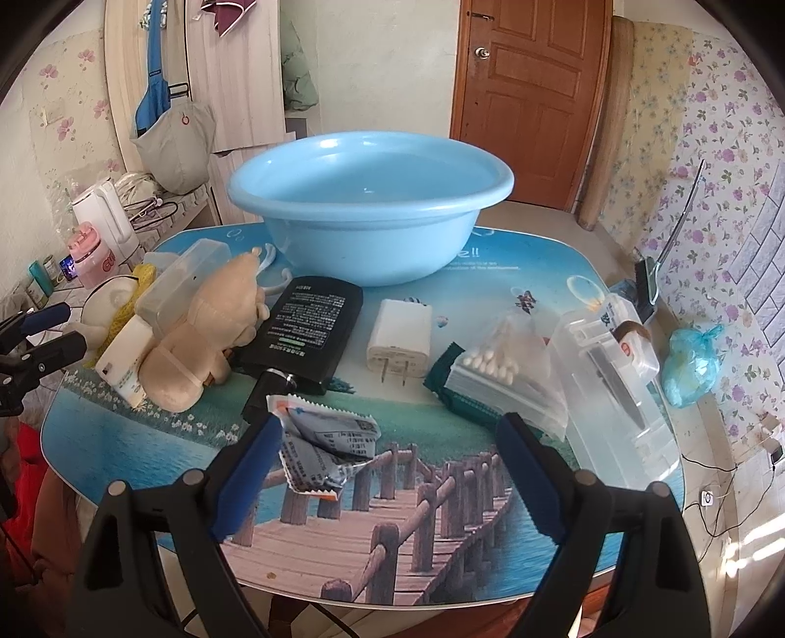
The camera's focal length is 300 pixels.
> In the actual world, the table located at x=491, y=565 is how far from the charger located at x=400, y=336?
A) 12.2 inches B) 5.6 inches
B
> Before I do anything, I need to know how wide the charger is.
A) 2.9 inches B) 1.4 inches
B
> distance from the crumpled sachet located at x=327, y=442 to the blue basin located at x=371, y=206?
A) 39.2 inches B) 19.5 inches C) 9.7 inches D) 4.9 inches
D
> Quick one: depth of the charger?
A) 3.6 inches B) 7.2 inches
B
